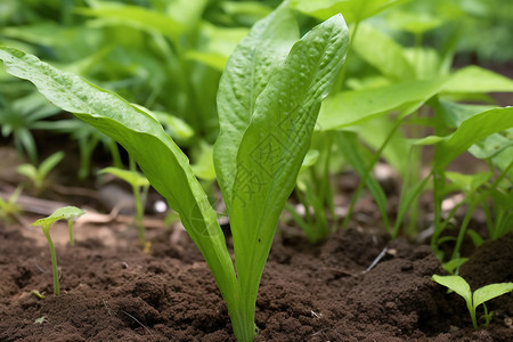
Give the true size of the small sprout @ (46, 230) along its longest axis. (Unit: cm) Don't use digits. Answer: five centimetres
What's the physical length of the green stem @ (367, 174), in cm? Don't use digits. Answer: nine centimetres
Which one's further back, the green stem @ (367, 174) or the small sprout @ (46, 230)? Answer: the green stem
